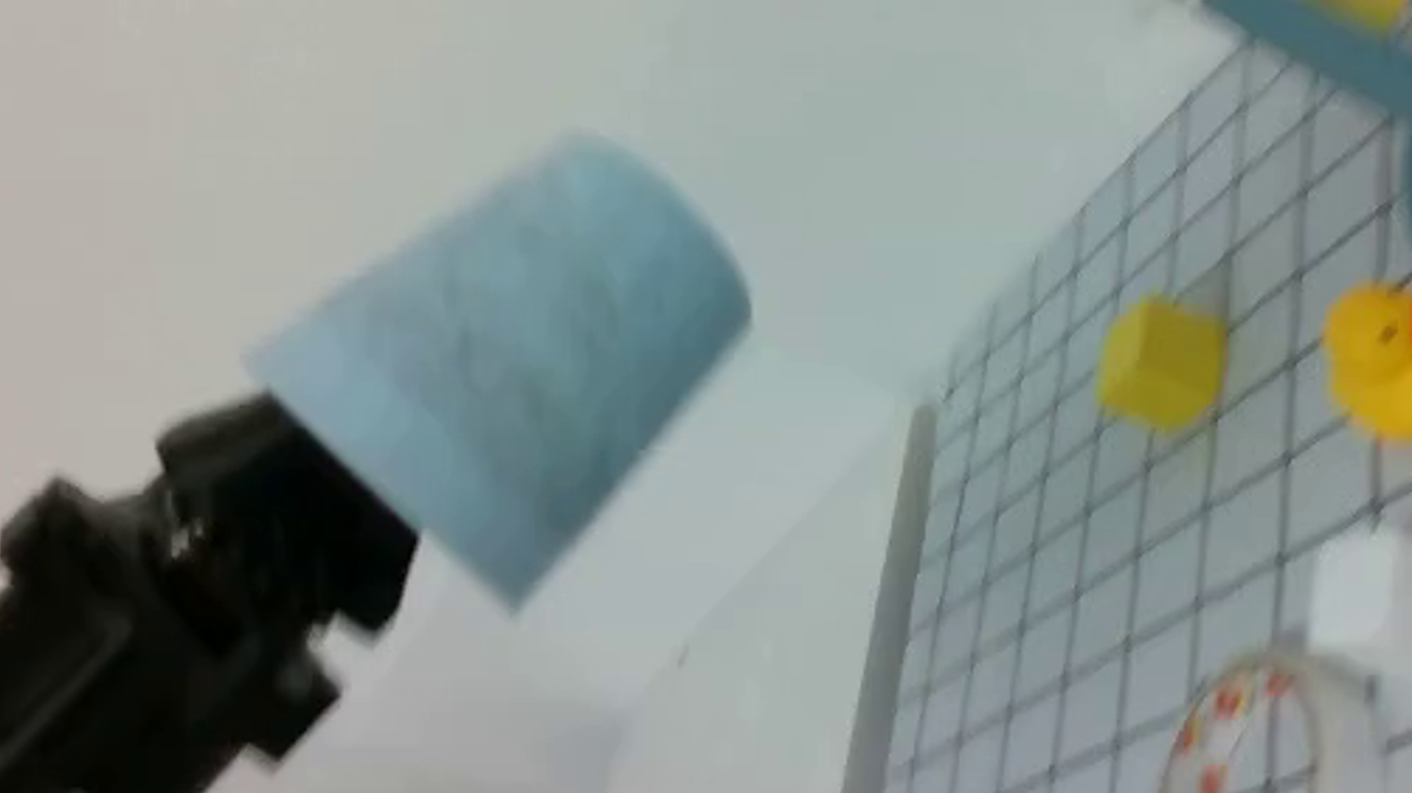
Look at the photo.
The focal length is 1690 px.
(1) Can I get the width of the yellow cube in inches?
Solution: ~1.6 inches.
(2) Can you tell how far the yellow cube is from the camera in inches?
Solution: ~22.7 inches.
